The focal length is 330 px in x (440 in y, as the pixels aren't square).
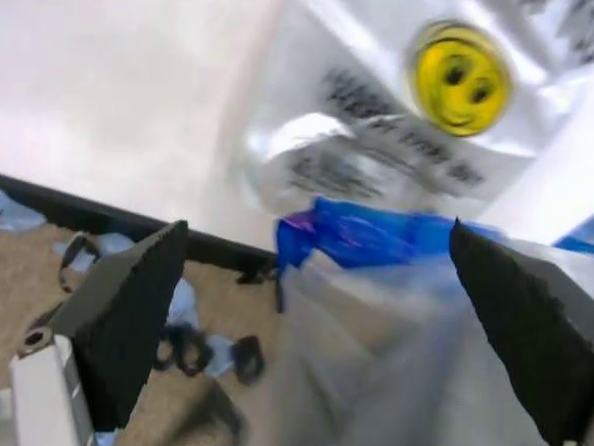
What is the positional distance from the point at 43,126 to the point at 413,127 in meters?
0.39

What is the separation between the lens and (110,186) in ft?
1.36

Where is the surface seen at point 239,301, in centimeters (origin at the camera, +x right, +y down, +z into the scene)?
(-9.3, 9.6, 53.7)

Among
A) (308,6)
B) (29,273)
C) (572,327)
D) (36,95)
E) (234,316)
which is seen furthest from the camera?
(234,316)

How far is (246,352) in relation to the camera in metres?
0.50

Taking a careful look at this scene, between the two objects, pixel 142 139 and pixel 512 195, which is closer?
pixel 142 139

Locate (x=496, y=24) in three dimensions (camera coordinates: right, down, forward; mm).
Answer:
(163, -122, 276)

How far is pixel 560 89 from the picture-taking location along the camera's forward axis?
331 millimetres

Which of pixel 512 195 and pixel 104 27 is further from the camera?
pixel 512 195

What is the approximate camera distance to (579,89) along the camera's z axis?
345mm

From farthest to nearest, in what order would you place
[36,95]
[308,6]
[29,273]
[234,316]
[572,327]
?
[234,316] → [29,273] → [36,95] → [308,6] → [572,327]

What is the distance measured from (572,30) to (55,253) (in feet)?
1.92

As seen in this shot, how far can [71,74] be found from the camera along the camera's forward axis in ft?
1.05

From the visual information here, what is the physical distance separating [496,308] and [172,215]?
431 millimetres

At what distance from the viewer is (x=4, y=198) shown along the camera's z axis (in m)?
0.39

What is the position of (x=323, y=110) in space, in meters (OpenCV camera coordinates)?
(0.025, -0.076, 0.304)

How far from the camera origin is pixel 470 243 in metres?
0.11

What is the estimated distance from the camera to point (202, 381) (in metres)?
0.45

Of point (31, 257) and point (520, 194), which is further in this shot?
point (520, 194)

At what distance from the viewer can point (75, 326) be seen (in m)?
0.07

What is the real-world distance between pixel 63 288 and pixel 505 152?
21.07 inches

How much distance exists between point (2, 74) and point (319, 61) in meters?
0.30

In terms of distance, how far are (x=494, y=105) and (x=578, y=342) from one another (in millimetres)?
295
